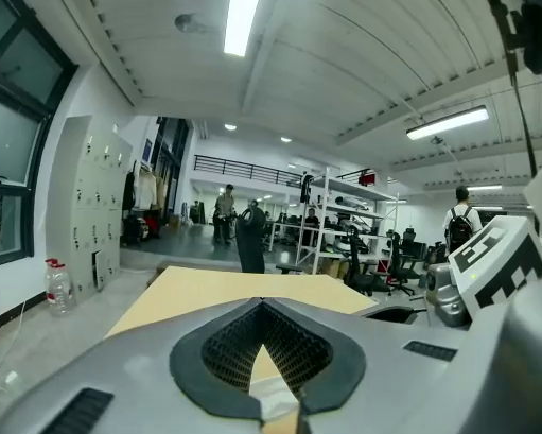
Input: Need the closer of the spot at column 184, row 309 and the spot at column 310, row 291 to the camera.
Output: The spot at column 184, row 309 sits closer.
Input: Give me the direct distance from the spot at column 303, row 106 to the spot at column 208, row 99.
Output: Around 1.5 metres.
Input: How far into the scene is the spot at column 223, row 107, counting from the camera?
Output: Roughly 2.2 metres from the viewpoint.
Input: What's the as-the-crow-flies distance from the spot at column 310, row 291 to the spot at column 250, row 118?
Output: Around 2.6 metres, point to point.
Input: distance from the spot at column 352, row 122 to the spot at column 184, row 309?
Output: It's about 3.1 metres.
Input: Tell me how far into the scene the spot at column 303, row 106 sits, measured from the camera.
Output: Looks like 2.1 metres.
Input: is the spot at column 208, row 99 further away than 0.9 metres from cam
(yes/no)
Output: yes
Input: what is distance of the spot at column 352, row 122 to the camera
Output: Approximately 2.3 metres.
